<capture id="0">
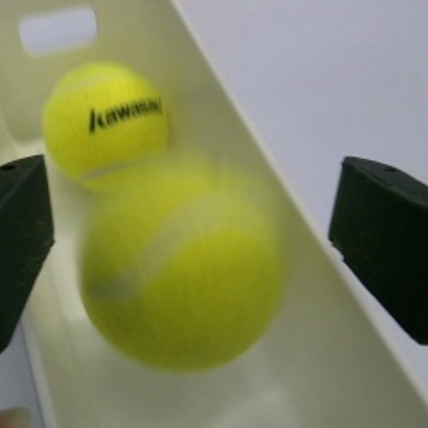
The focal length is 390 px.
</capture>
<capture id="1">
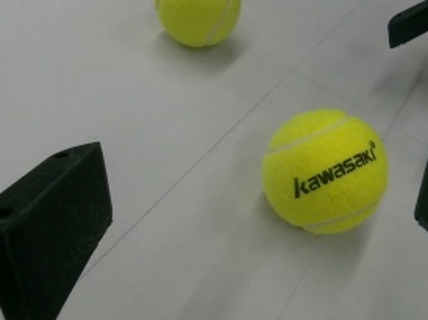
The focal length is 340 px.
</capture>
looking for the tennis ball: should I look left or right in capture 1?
right
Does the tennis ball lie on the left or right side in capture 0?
left
